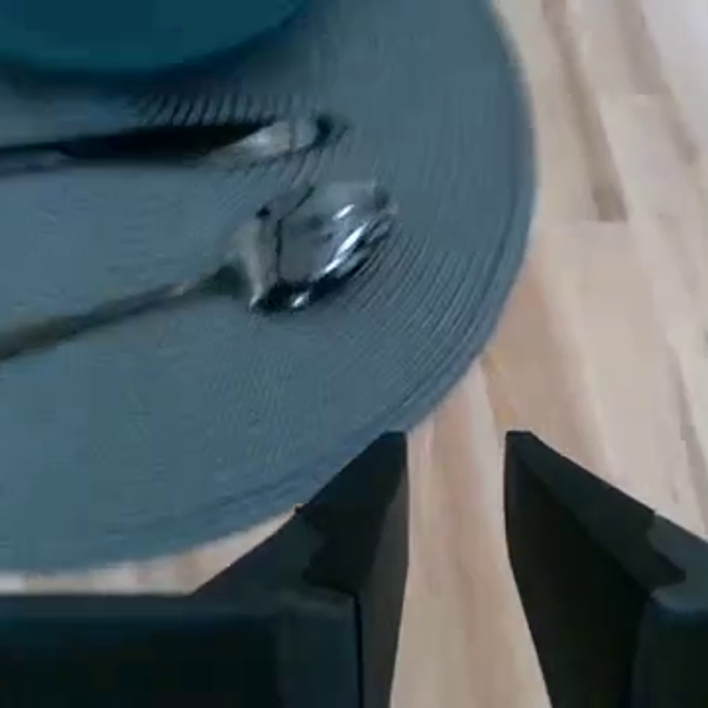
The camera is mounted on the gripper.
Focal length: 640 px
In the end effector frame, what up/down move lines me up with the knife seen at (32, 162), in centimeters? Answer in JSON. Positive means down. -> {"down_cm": -4.1}
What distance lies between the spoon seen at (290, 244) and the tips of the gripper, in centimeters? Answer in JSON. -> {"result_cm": 16.0}
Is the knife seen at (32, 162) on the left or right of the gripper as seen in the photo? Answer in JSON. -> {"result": "left"}
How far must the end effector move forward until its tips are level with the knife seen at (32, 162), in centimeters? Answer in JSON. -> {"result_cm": 14.9}
